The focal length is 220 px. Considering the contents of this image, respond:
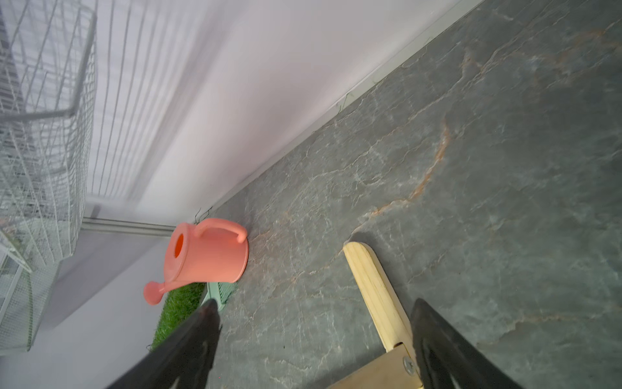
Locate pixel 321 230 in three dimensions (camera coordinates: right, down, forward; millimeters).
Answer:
(12, 54, 301)

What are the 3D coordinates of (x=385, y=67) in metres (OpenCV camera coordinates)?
(0.092, -0.143, 0.276)

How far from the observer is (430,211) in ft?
0.666

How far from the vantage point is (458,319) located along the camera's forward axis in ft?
0.564

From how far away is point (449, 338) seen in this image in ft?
0.244

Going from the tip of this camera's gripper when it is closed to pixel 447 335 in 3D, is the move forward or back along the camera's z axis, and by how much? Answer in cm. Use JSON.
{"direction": "back", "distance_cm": 1.9}

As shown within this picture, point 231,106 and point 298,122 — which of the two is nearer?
point 231,106

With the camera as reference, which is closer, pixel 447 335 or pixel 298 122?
pixel 447 335

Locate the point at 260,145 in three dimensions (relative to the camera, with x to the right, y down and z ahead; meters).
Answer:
(-0.102, -0.080, 0.427)

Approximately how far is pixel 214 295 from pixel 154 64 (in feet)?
1.412

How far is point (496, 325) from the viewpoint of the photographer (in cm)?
15.6

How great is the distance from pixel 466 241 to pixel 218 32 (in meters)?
0.317

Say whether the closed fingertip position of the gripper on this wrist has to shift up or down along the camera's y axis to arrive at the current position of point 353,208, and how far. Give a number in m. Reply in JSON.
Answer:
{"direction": "up", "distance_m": 0.028}

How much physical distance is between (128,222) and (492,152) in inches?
37.32

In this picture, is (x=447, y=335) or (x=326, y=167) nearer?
(x=447, y=335)

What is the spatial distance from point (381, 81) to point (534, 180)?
18.5 cm

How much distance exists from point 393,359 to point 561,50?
255mm

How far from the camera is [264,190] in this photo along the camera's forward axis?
439 millimetres

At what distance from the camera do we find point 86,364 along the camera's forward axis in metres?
0.600

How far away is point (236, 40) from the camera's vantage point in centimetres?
25.4

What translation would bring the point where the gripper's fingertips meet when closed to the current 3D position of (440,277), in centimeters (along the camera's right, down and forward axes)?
(10.9, 2.0, 9.2)

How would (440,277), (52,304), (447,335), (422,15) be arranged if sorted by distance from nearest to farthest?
(447,335)
(440,277)
(422,15)
(52,304)

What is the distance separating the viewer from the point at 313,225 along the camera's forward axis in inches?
12.36

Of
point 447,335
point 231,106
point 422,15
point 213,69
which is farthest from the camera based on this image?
point 231,106

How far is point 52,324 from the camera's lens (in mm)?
585

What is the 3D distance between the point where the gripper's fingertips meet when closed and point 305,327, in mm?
226

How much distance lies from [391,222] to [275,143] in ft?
0.899
